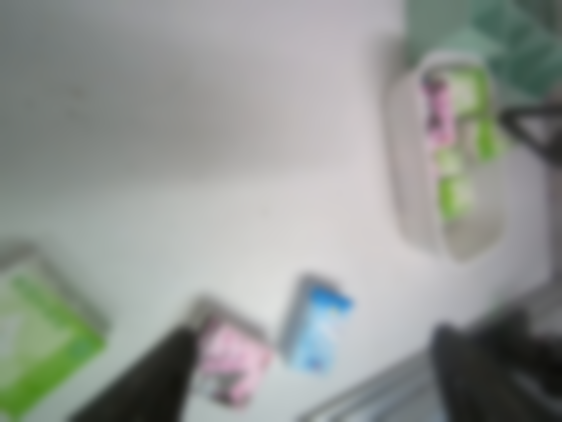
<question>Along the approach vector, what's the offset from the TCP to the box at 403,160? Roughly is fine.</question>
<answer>23 centimetres</answer>
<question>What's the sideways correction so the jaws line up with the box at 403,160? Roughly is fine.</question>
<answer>11 centimetres right</answer>
